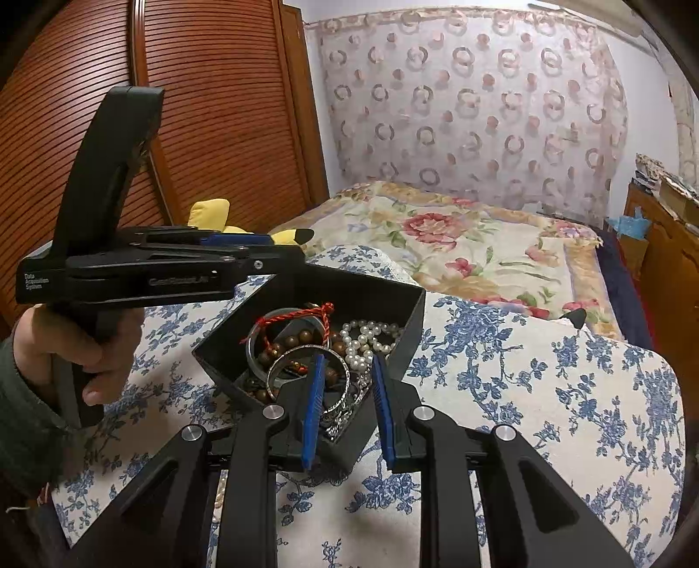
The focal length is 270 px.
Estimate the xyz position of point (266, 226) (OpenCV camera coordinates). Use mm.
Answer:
(-364, -306, 1136)

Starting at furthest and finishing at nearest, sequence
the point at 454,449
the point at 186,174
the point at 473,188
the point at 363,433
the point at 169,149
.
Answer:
the point at 473,188, the point at 186,174, the point at 169,149, the point at 363,433, the point at 454,449

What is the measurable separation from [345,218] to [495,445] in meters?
1.097

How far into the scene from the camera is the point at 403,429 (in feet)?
0.244

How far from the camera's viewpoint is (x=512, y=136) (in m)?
1.334

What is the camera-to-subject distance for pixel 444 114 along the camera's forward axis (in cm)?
149.0

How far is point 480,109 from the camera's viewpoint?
1.335 metres

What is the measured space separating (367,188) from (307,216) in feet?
1.253

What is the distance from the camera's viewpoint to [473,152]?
1555 millimetres

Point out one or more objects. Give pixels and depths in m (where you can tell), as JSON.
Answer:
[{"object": "red cord", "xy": [306, 313]}, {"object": "silver bangle", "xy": [306, 352]}, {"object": "black open jewelry box", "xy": [411, 306]}, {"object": "slatted wooden door", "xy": [197, 109], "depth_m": 0.665}, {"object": "pearl necklace", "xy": [367, 339]}]

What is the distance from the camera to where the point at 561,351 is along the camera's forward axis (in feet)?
0.592

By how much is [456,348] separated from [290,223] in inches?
38.81

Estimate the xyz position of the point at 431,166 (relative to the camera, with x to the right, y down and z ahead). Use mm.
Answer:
(622, -957, 1786)

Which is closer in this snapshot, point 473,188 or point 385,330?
point 385,330

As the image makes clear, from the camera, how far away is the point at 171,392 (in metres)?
0.209

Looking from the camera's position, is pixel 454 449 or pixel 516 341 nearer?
pixel 454 449

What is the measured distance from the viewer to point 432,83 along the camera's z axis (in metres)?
1.376

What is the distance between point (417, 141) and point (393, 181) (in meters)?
0.400
